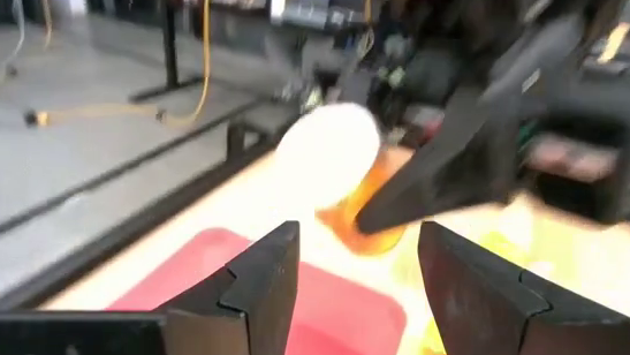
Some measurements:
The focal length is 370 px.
Which object has the greater depth, pixel (461, 347) or the held bottle at (379, 241)? It's the held bottle at (379, 241).
Please tell me the depth of pixel (176, 118) as seen from the camera. Roughly 2501 millimetres from the viewpoint.
Report the depth value at pixel (161, 57). Looks like 3506 millimetres.
